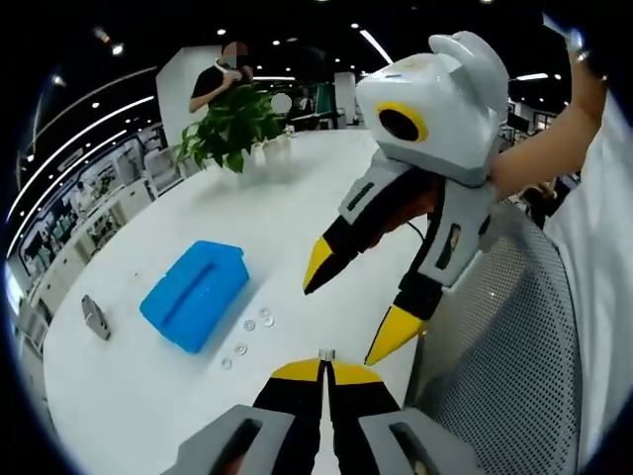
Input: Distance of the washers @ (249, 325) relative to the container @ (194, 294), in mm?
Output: 127 millimeters
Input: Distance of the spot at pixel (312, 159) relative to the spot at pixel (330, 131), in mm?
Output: 822 millimeters
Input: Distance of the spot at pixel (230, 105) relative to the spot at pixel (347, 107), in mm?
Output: 5919 millimeters
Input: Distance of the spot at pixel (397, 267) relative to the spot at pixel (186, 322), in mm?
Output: 333 millimeters
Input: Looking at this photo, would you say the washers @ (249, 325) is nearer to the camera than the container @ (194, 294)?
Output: Yes
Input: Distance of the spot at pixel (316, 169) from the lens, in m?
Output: 0.66 meters
